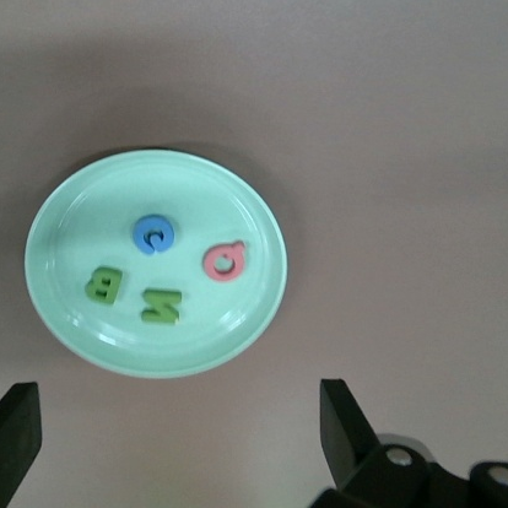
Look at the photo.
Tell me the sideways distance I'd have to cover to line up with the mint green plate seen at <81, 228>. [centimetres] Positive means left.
8.8
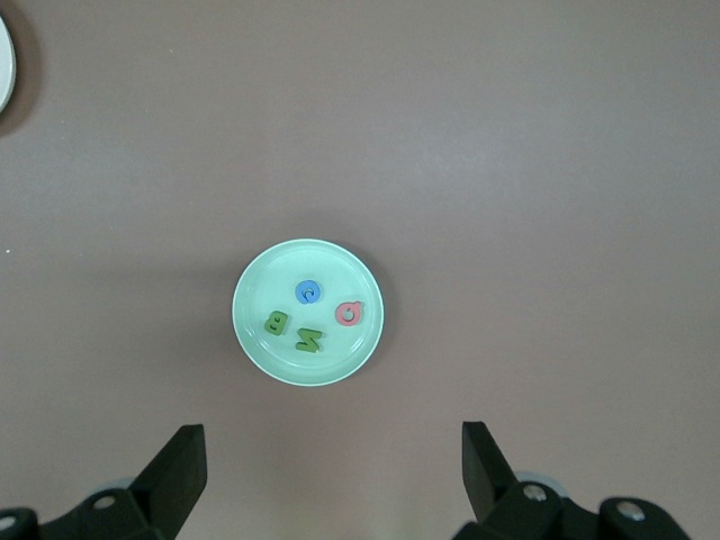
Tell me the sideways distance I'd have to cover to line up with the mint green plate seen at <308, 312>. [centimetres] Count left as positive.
5.8
